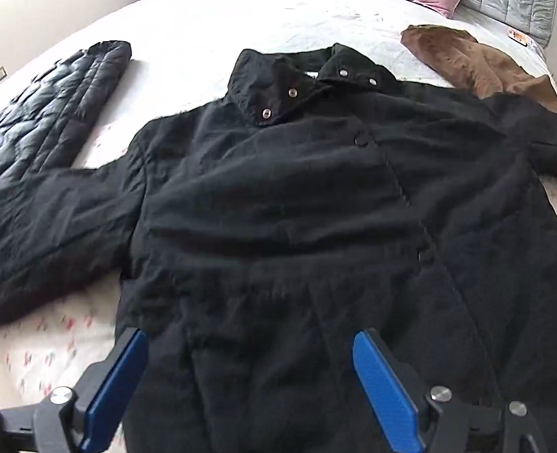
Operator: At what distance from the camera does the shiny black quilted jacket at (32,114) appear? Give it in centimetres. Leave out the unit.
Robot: 42.1
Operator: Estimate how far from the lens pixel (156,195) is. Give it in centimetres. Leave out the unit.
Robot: 29.6
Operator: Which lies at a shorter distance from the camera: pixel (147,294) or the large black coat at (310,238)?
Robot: pixel (147,294)
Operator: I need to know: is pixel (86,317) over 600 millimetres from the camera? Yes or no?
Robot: no
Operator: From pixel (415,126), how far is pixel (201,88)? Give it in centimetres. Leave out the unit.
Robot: 38.4
